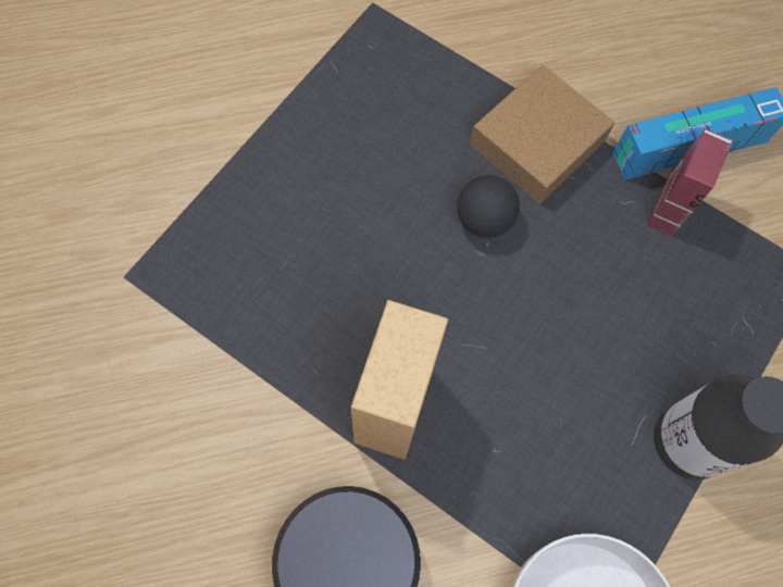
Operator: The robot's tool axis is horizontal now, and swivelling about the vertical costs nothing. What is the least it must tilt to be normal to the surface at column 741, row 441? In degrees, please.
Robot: 29 deg.
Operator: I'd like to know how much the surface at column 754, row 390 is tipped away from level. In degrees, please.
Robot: 0 deg.
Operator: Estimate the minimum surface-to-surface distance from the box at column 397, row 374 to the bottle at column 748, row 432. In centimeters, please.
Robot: 14.8cm.
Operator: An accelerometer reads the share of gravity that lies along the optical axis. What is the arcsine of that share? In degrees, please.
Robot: 70 deg.
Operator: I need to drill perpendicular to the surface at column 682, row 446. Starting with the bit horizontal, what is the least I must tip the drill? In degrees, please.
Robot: 0 deg.
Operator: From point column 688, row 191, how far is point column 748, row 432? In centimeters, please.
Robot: 16.6cm.
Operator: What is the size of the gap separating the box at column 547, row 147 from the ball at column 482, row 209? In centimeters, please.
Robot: 1.6cm.
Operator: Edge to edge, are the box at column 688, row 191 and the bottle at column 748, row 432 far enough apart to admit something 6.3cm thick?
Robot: Yes.
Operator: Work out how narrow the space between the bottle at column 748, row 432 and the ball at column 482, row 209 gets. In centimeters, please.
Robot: 15.5cm.
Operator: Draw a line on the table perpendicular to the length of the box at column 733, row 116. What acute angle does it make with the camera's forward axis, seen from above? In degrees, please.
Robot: 17 deg.
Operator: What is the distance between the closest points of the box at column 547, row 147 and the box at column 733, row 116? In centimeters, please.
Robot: 1.0cm.
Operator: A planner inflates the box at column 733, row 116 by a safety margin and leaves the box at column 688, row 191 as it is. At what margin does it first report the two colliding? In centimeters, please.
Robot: 0.9cm.
